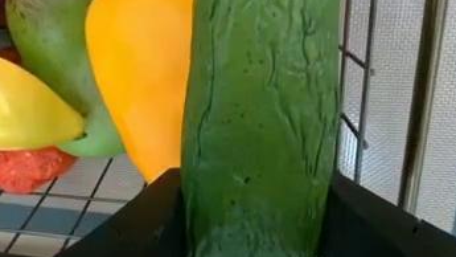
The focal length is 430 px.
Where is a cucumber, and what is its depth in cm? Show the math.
Position in the image: (261, 114)
Edges: (187, 102), (337, 113)
Size in the image = √((337 - 187)² + (113 - 102)²) = 150 px
Actual size ≈ 3.0 cm
Depth = focal length × actual size / size in the image = 430 × 3.0 / 150 = 8.6 cm
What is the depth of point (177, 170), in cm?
10.2
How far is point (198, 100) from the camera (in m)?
0.08
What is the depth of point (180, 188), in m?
0.09
